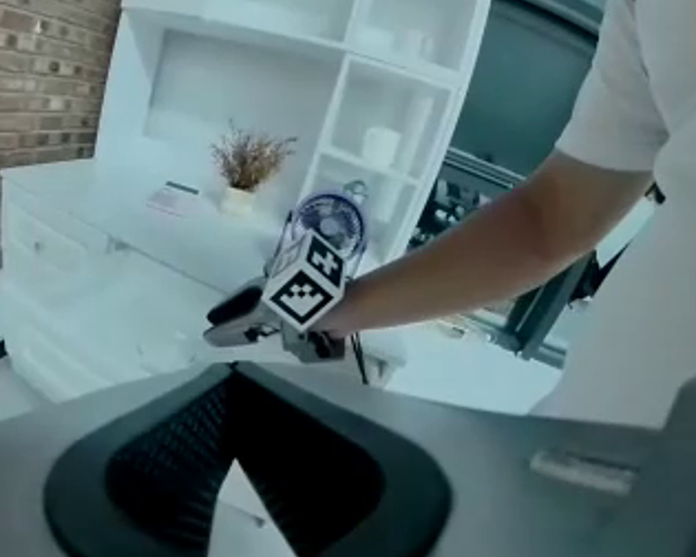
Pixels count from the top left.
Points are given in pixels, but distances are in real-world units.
Prompt: How long would a straight line from point (14,36) to point (43,193) be? Tell me briefly.
Response: The distance separating point (14,36) and point (43,193) is roughly 46.2 cm.

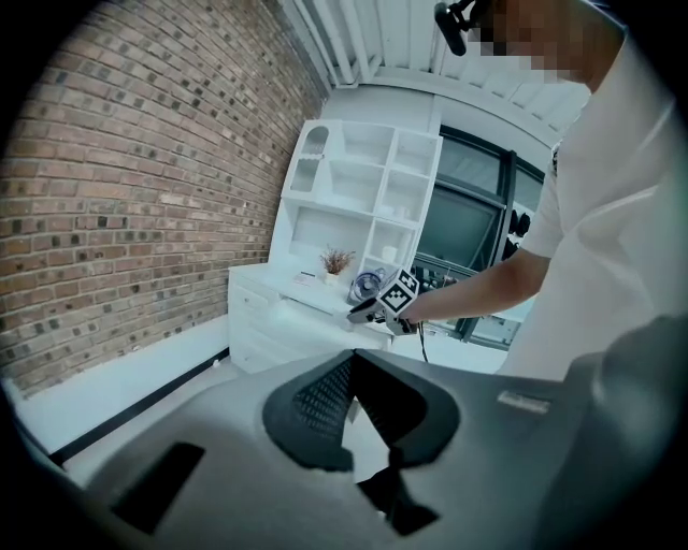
Prompt: How long would a straight line from point (335,236) to point (372,250) be? Tell me briefly.
Response: The distance separating point (335,236) and point (372,250) is roughly 33.2 cm.

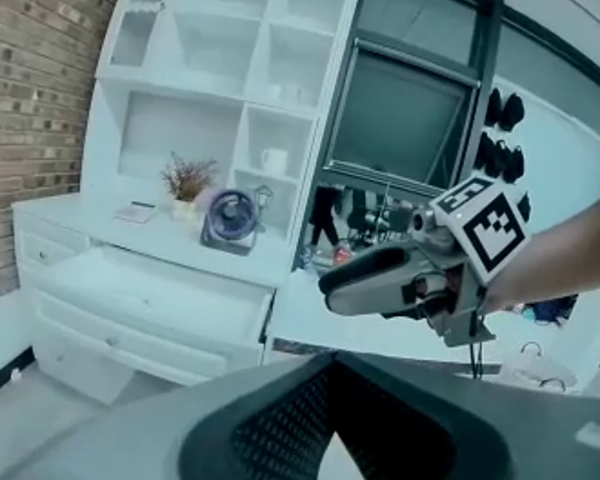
Prompt: How long would a straight line from point (230,73) to point (95,284) be? Tell me briefly.
Response: The distance separating point (230,73) and point (95,284) is roughly 102.6 cm.

